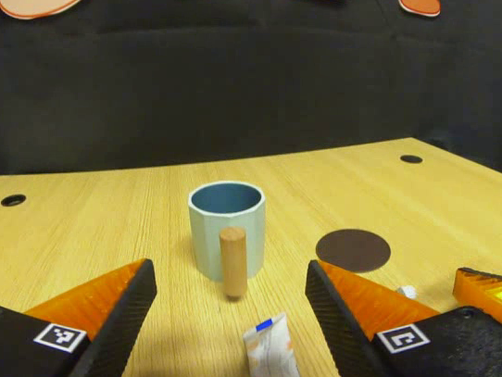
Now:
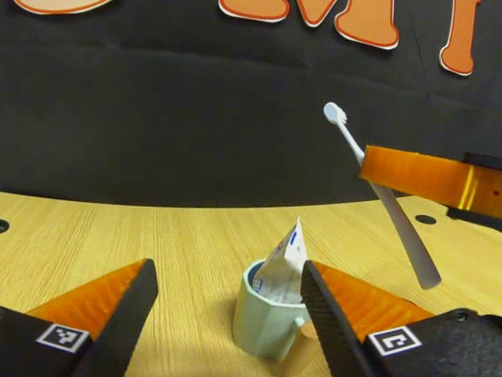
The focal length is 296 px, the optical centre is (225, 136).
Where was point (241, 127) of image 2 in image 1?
[210, 87]
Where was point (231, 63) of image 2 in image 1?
[190, 33]
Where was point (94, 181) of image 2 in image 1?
[97, 148]
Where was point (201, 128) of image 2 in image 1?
[176, 92]
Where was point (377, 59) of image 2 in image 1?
[330, 9]
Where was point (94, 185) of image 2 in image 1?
[98, 152]
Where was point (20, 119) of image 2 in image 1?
[30, 106]
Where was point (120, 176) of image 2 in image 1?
[117, 141]
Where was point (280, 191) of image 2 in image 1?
[259, 142]
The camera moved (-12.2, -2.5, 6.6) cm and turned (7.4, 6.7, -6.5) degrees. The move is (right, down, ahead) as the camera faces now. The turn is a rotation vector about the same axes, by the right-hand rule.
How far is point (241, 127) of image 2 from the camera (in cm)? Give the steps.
In image 1: (210, 87)
Lens distortion: too large to triangulate
Depth ≈ 54.6 cm
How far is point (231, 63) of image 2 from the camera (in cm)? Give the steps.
In image 1: (190, 33)
Lens distortion: too large to triangulate
Depth ≈ 50.6 cm
